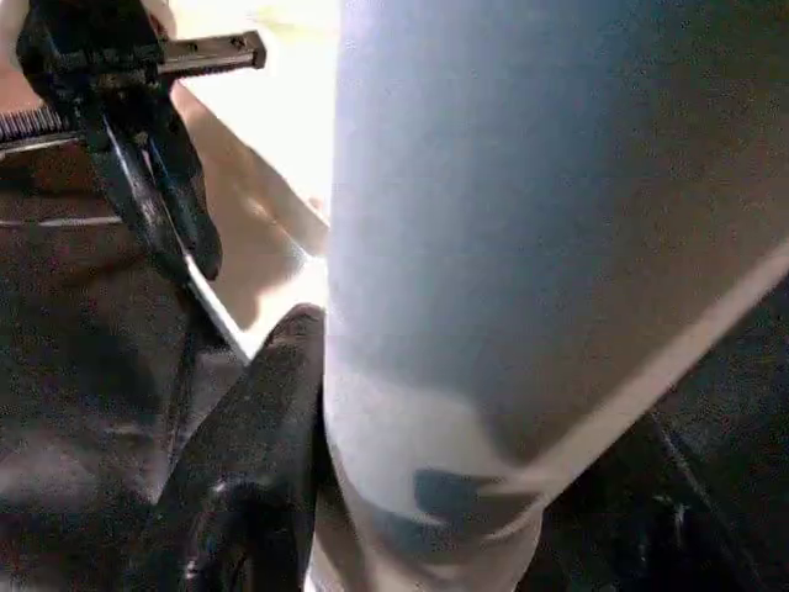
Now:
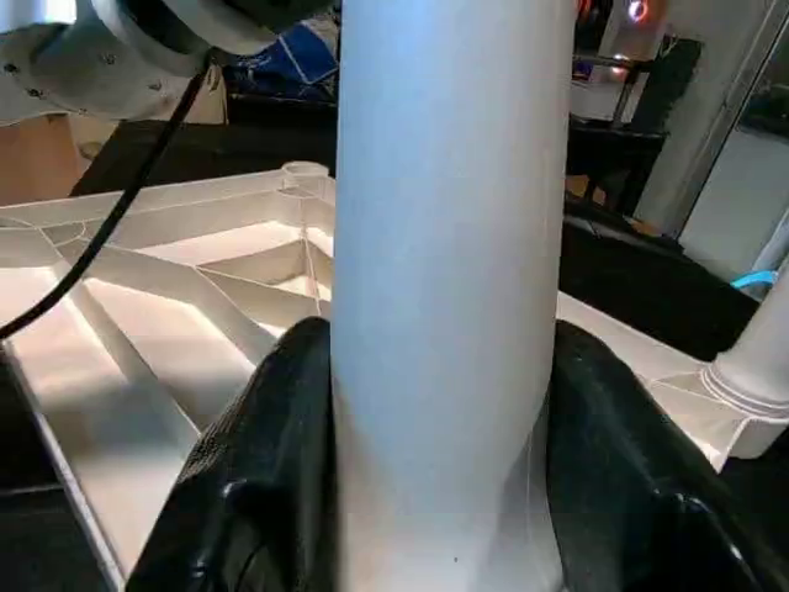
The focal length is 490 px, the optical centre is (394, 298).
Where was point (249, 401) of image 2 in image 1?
on the gripper
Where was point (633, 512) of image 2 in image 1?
on the gripper
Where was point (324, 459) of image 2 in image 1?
on the gripper
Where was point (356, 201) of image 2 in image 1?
moved
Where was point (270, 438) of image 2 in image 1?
on the gripper
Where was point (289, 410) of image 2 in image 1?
on the gripper
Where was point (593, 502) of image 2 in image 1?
on the gripper
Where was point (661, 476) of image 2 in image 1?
on the gripper
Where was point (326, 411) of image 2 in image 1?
on the gripper
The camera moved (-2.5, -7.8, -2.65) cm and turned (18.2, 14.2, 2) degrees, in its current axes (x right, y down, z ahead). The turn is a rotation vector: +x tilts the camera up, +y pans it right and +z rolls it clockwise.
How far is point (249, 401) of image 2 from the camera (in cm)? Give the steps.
In image 1: it moves with the camera, so can't triangulate
Estimated depth ≈ 7.3 cm
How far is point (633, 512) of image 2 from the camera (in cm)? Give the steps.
In image 1: it moves with the camera, so can't triangulate
Estimated depth ≈ 6.4 cm
